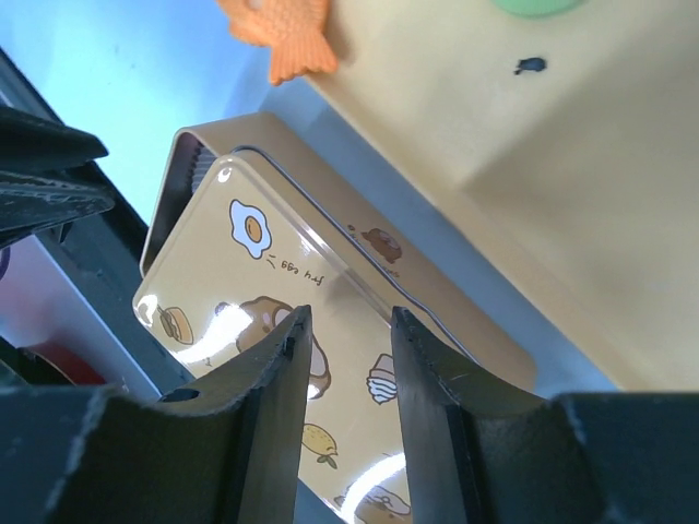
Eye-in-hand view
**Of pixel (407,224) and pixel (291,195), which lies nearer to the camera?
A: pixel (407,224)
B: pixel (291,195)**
B: pixel (291,195)

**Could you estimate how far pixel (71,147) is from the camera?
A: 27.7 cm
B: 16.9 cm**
B: 16.9 cm

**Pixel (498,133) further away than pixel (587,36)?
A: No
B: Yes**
B: Yes

